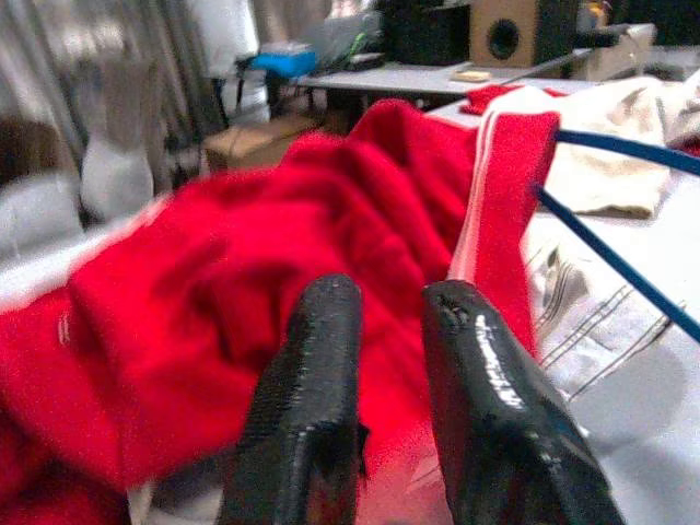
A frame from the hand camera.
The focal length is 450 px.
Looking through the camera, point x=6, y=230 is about 105.4 cm away.
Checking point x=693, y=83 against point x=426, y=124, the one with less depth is point x=426, y=124.
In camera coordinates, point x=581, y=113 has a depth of 63.7 cm.
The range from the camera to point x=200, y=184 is 28.3 cm.
